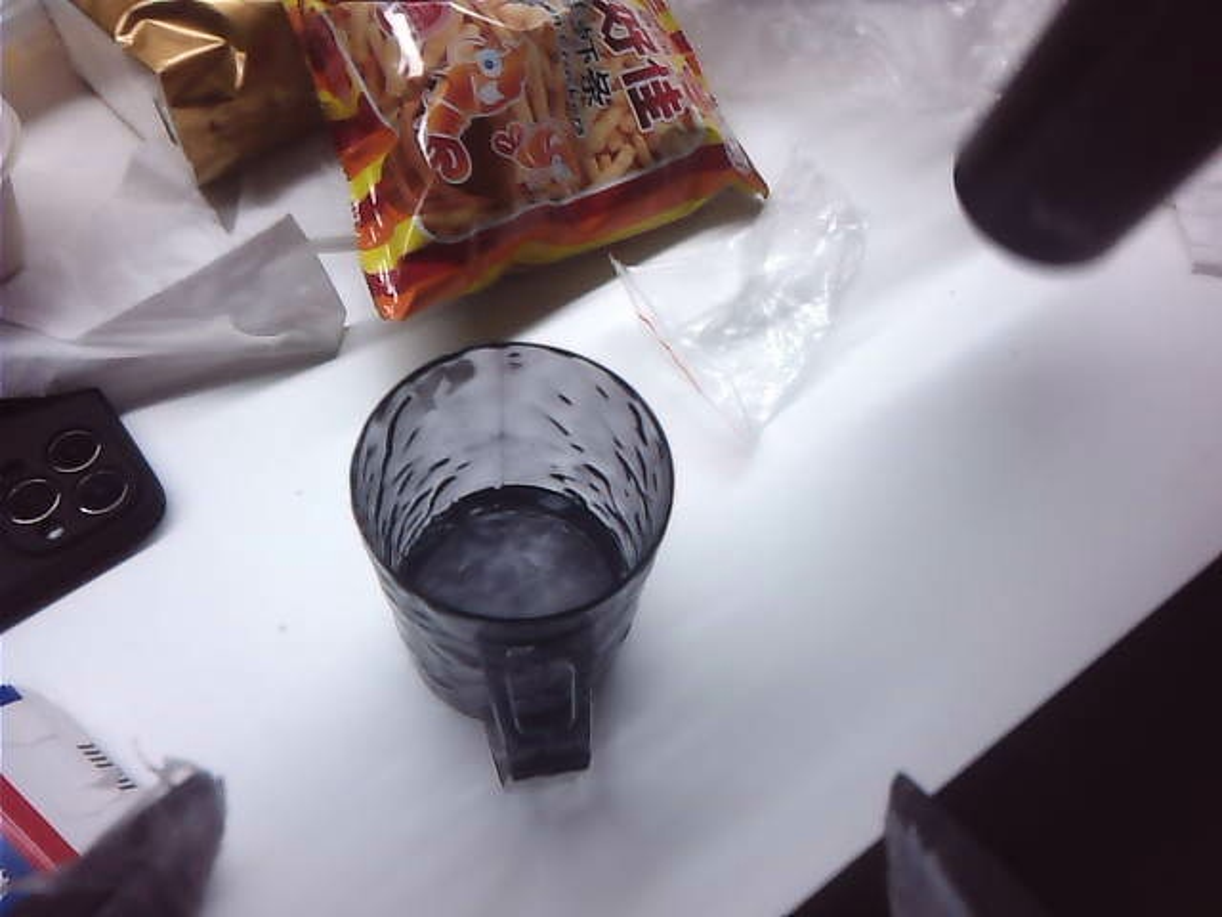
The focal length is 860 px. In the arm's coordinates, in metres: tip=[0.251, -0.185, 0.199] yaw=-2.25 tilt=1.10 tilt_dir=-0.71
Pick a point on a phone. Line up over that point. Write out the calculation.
Phone: pixel (67, 497)
Where the gripper would land: below the picture
Gap right in the picture ≈ -0.162 m
Gap up in the picture ≈ 0.121 m
Picture right, in the arm's axes = (cos(yaw), sin(yaw)) = (cos(-2.25), sin(-2.25)) = (-0.628, -0.778)
Picture up, in the arm's axes = (-sin(yaw), cos(yaw)) = (0.778, -0.628)
Move = gap right × picture right + gap up × picture up = -0.162 × (-0.628, -0.778) + 0.121 × (0.778, -0.628) = (0.196, 0.050) m
Target = tip + move = (0.251, -0.185) + (0.196, 0.050) = (0.447, -0.135) m
Length of the move = √(0.196² + 0.050²) = 0.202 m
Lined up to begin with (within 0.02 m)? 0.202 ≥ 0.02, so no
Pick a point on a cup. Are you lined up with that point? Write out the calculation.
Cup: pixel (512, 516)
Where the gripper would land: below the picture
Gap right in the picture ≈ -0.021 m
Gap up in the picture ≈ 0.125 m
Picture right, in the arm's axes = (cos(yaw), sin(yaw)) = (cos(-2.25), sin(-2.25)) = (-0.628, -0.778)
Picture up, in the arm's axes = (-sin(yaw), cos(yaw)) = (0.778, -0.628)
Move = gap right × picture right + gap up × picture up = -0.021 × (-0.628, -0.778) + 0.125 × (0.778, -0.628) = (0.110, -0.062) m
Target = tip + move = (0.251, -0.185) + (0.110, -0.062) = (0.361, -0.247) m
Length of the move = √(0.110² + (-0.062)²) = 0.126 m
Lined up (within 0.02 m)? 0.126 ≥ 0.02, so no
